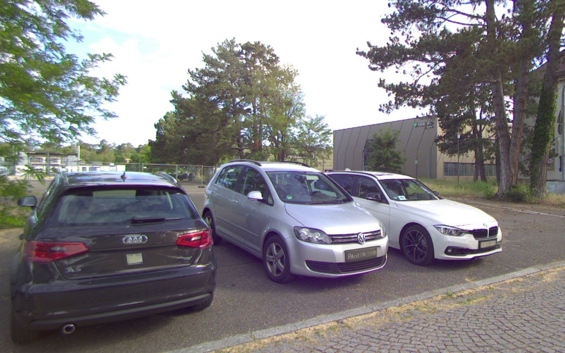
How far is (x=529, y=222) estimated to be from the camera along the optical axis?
1035 centimetres

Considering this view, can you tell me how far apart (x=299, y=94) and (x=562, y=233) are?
38.0 m

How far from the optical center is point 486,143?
38221mm

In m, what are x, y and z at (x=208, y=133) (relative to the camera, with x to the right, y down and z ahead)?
(-8.90, -4.97, 47.32)

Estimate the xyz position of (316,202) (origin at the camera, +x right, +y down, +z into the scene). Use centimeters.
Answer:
(50, 36, 551)

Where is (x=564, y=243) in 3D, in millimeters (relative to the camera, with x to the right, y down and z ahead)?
(6003, 1376, 7687)

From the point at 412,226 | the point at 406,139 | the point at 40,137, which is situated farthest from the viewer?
the point at 406,139

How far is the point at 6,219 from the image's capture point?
28.4ft

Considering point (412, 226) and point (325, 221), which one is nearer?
point (325, 221)

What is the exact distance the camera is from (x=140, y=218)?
11.6ft

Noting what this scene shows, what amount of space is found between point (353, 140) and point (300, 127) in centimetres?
3035

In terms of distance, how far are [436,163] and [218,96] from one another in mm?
33512

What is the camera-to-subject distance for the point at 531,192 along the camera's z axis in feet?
58.1

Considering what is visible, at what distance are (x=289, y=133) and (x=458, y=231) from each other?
3729cm

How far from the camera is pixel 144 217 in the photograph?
355cm

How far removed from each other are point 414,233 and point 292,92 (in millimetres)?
38410

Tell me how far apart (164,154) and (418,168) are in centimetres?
5041

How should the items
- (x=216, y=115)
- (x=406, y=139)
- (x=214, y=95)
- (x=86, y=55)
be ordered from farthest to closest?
(x=406, y=139), (x=214, y=95), (x=216, y=115), (x=86, y=55)

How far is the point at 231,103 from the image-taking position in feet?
154

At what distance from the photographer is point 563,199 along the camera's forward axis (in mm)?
15667

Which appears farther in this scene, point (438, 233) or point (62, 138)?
point (62, 138)

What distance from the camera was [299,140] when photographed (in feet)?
148

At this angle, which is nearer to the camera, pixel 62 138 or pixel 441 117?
pixel 62 138
